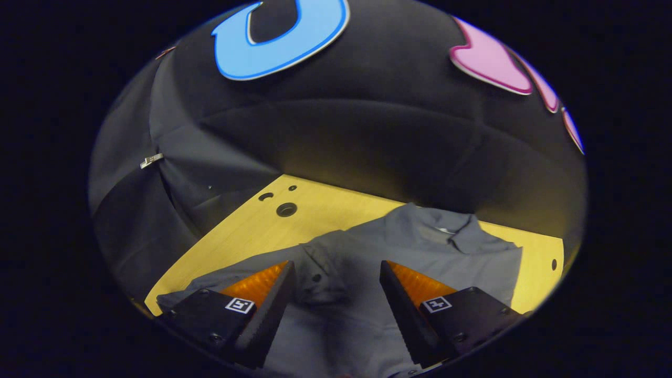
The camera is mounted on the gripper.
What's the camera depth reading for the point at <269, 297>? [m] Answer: Approximately 0.080 m.
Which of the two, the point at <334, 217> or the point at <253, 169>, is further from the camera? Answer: The point at <253, 169>.
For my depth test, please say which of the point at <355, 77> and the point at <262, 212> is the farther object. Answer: The point at <262, 212>.
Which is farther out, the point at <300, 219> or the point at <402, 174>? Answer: The point at <300, 219>.
